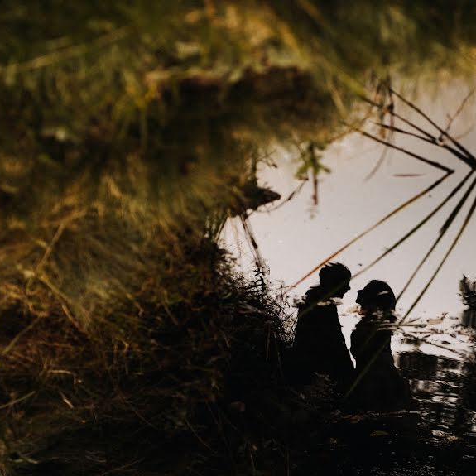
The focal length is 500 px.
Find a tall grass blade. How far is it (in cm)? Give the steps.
Position in the image: (373, 227)
Endpoints: (290, 286), (449, 172)
Apparent size = √((449 − 290)² + (286 − 172)²) = 196 px
True size ≈ 40.3 cm
Distance = focal length × true size / apparent size = 500 × 40.3 / 196 = 102.8 cm
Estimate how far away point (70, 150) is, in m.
0.847
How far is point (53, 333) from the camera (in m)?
1.215
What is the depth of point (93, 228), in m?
0.982
